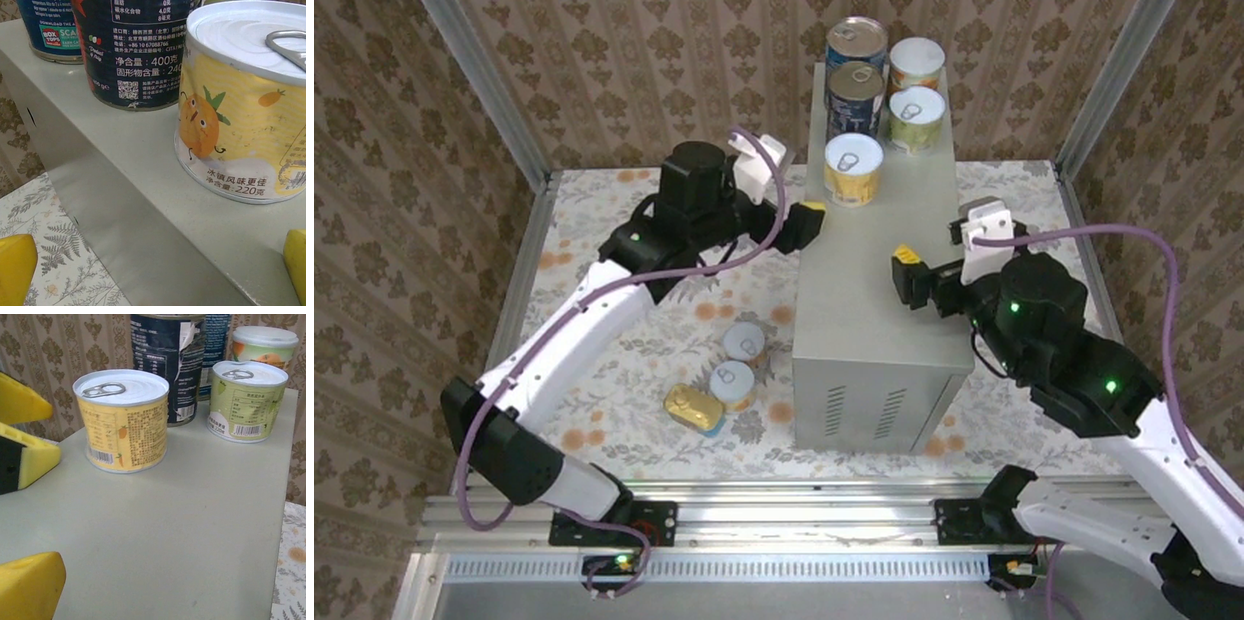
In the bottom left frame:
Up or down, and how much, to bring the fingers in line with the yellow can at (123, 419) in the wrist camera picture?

up by 2.6 cm

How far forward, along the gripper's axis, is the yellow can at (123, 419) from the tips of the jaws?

11.2 cm

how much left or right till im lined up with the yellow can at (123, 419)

left by 4.6 cm

